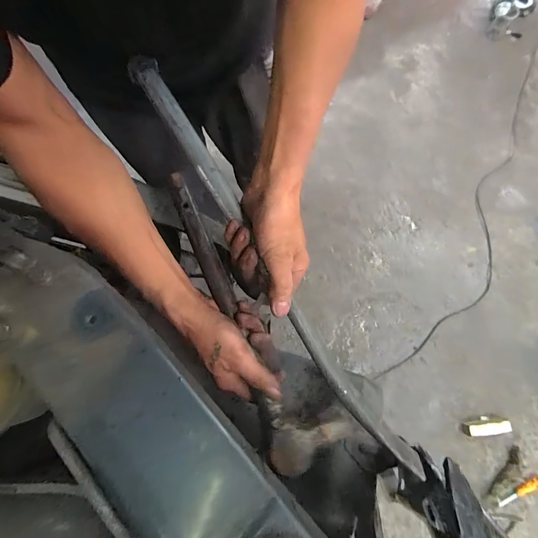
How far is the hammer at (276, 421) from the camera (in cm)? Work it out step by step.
Edge pixels: (169, 177), (349, 436)
Actual size parallel to the image plane: about 36.5 cm
Apparent size = sqrt((349 - 169)^2 + (436 - 177)^2) = 315 px
Focal length: about 310 px
Depth = focal length * actual size / apparent size = 310 * 36.5 / 315 = 35.9 cm
